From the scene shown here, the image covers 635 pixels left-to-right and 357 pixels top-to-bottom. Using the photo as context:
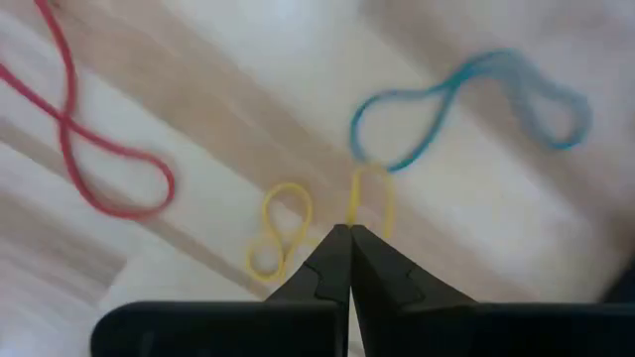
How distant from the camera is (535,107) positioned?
0.17 m

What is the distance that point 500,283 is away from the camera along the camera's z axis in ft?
0.59

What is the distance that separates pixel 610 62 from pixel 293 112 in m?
0.17

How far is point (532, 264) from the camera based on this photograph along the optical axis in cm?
18.1

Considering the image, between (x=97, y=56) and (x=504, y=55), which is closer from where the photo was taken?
(x=97, y=56)

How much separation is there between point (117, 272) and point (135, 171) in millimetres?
48

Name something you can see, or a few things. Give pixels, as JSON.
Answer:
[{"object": "red band", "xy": [99, 158]}, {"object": "blue band", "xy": [453, 83]}, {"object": "yellow band", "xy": [369, 194]}]

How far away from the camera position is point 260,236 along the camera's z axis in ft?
0.50

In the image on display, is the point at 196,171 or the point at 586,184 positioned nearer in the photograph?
the point at 196,171

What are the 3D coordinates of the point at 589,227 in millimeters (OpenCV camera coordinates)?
(156, 27, 183)

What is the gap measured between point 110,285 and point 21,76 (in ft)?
0.31

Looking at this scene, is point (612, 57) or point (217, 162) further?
point (612, 57)

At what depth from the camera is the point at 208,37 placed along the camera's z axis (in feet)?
0.45

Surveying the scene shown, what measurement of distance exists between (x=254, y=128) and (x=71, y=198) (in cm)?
8.4

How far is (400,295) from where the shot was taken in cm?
6.2

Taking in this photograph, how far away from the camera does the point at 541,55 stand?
16.2cm

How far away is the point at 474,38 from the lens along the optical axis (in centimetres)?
15.5

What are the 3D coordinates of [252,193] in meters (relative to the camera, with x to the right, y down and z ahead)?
(-0.031, 0.006, 0.150)
